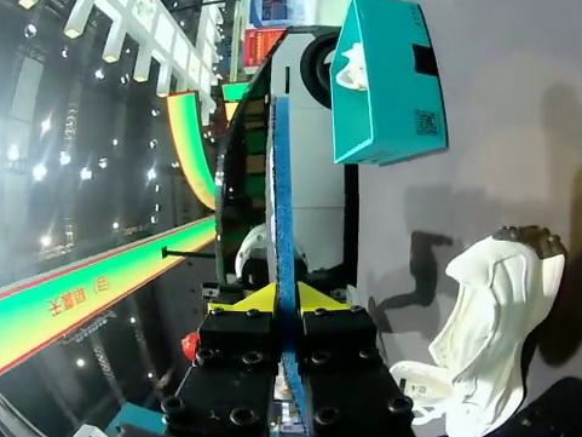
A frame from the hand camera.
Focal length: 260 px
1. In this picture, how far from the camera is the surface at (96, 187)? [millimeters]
4792 millimeters.
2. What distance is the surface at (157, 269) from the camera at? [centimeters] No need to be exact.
647 centimeters.
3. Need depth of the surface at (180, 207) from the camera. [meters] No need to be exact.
7.23 meters.
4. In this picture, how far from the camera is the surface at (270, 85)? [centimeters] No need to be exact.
251 centimeters.
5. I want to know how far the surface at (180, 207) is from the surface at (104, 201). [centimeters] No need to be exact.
250 centimeters.
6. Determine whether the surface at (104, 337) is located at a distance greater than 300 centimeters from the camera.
Yep.
